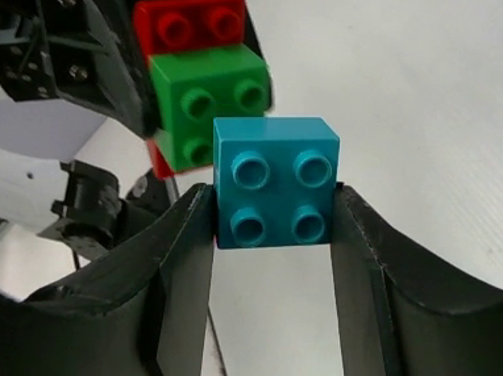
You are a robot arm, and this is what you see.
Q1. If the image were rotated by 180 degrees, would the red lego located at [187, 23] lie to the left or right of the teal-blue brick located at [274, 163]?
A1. right

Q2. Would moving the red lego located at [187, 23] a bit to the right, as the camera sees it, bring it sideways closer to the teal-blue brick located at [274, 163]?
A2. yes

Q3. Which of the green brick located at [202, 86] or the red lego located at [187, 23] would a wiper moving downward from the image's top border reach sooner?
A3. the red lego

